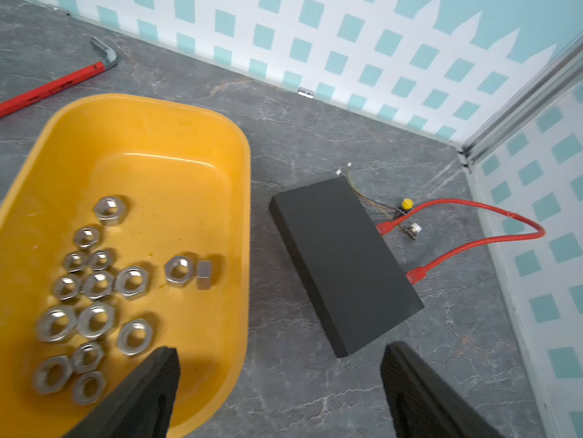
| the shiny silver hex nut at (57, 366) L-R distance from jaws | left 16.1 centimetres |
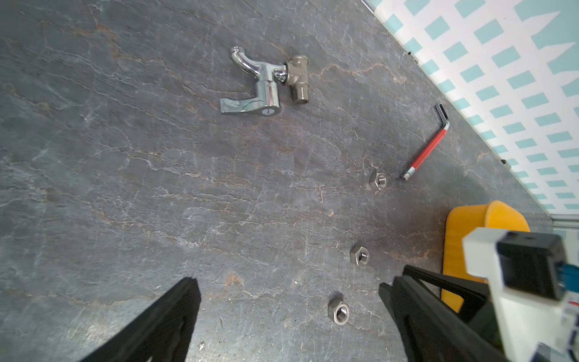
| the shiny silver hex nut at (377, 177) L-R distance from jaws | right 12.7 centimetres |
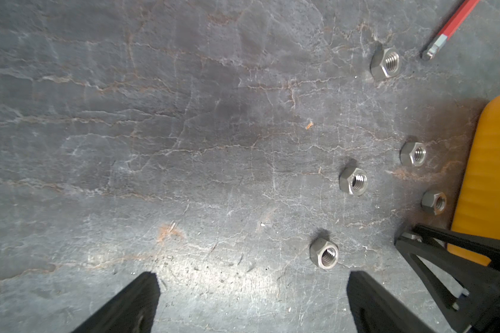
| the shiny silver hex nut at (352, 181) L-R distance from jaws | right 10.2 centimetres |
